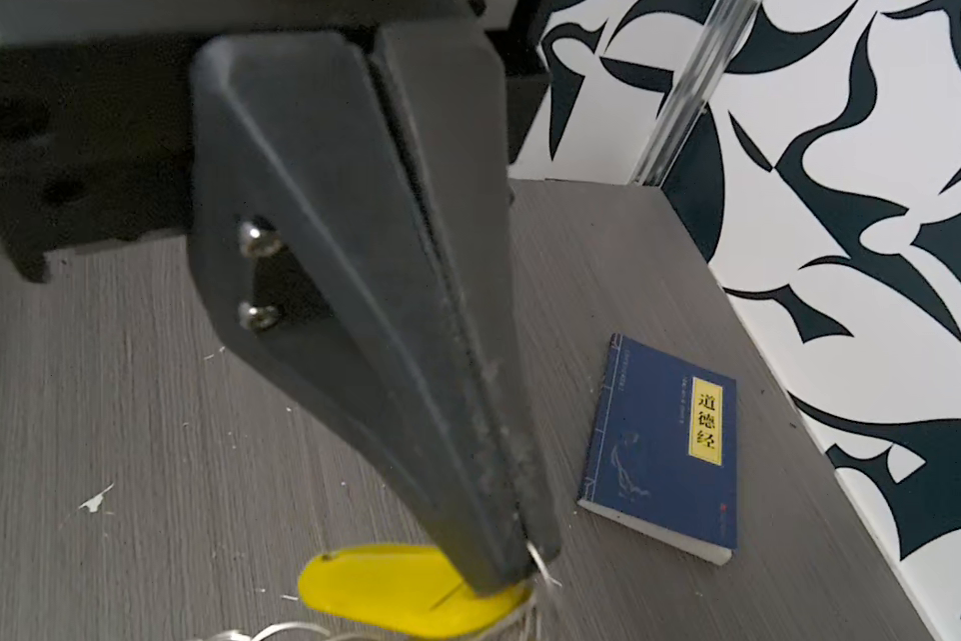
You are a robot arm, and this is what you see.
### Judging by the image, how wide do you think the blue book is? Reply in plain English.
Approximately 5 in.

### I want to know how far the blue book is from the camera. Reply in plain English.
It's roughly 22 in from the lens.

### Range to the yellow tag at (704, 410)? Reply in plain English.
24 in or so.

